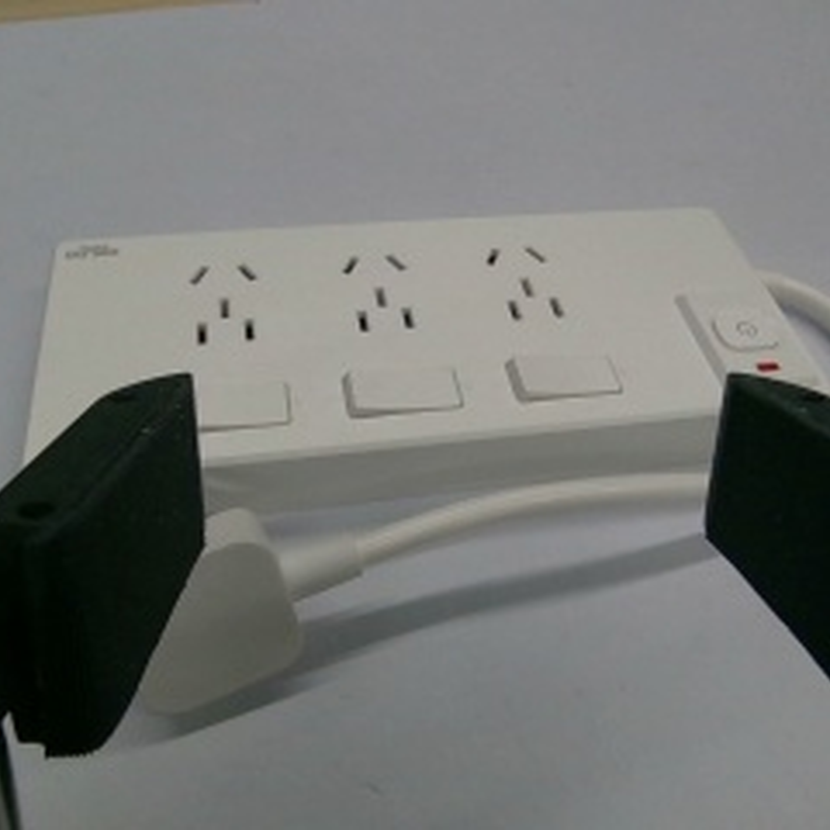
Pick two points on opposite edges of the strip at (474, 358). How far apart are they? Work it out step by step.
Actual size ≈ 21.1 cm
Edge pixels: (35, 384), (801, 339)
Apparent size = √((801 − 35)² + (384 − 339)²) = 767 px
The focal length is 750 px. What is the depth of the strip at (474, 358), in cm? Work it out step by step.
Distance = focal length × actual size / apparent size = 750 × 21.1 / 767 = 20.6 cm
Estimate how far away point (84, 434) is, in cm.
8.7
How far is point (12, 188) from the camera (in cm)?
27.3
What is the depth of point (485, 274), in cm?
22.7
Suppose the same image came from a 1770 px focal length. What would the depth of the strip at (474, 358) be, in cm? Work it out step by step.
Distance = focal length × actual size / apparent size = 1770 × 21.1 / 767 = 48.7 cm
